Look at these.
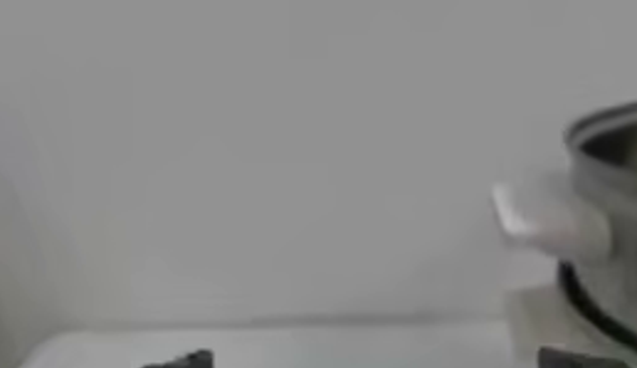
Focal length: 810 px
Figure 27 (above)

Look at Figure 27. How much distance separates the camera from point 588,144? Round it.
41cm

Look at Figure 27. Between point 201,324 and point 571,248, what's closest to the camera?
Point 571,248

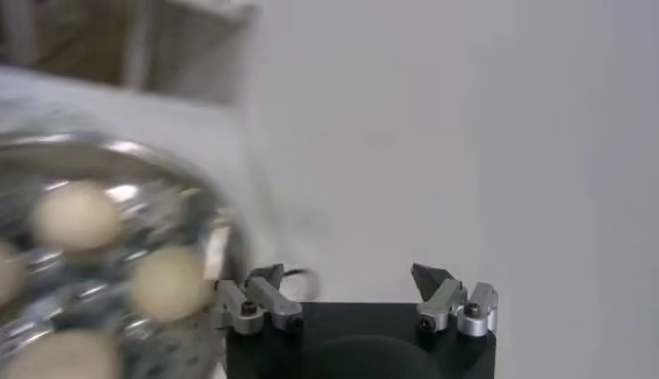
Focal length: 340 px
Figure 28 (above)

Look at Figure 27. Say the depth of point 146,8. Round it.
68cm

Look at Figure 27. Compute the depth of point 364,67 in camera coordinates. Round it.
68cm

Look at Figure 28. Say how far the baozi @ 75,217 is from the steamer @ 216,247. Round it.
14cm

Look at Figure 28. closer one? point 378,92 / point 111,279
Point 111,279

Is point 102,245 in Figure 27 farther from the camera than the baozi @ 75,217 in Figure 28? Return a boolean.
True

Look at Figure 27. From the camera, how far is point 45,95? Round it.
70cm

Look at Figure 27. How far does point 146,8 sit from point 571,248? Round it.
45cm

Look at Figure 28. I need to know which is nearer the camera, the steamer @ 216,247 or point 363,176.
The steamer @ 216,247

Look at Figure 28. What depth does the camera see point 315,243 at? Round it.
54cm

